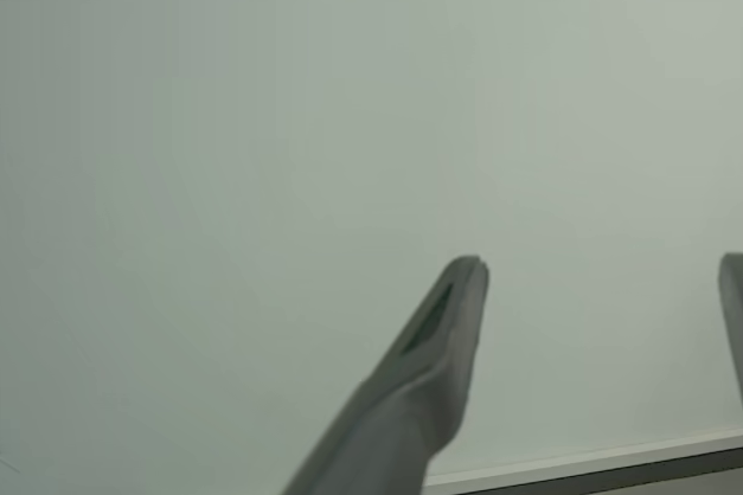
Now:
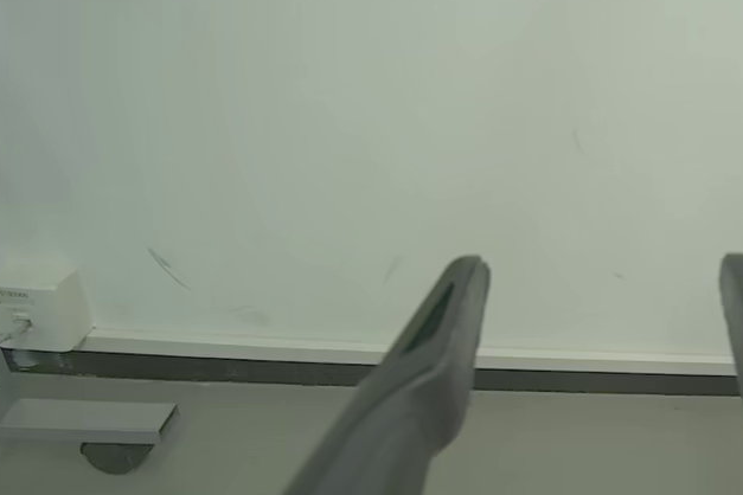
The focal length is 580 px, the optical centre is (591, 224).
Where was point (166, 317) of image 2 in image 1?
out of view
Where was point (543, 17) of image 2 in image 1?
[402, 144]
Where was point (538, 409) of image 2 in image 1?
out of view
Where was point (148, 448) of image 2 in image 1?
out of view
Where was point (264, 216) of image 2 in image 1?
[108, 381]
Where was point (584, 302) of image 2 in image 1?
[481, 418]
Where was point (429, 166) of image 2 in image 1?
[295, 304]
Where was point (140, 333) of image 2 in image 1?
out of view
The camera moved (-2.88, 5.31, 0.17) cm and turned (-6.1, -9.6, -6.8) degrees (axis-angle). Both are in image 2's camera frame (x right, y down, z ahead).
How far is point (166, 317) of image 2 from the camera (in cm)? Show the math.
In image 1: out of view, so can't triangulate
Depth ~ 72.3 cm
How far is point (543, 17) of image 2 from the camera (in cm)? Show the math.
In image 1: (402, 144)
Lens distortion: small
With the camera's turn undone = (402, 144) rotated by (6.1, 9.6, 6.8) degrees = (516, 68)
Disparity in y = 68 - 17 = 51 px
Pixels from centre = 68 - 224 = -156 px
Depth = (focal length * move down - pixels from centre * move ahead) / disparity = (580 * 5.31 - (-156) * 0.17) / 51 = (3079.8 - (-26.52)) / 51 = 3106.32 / 51 = 60.9 cm
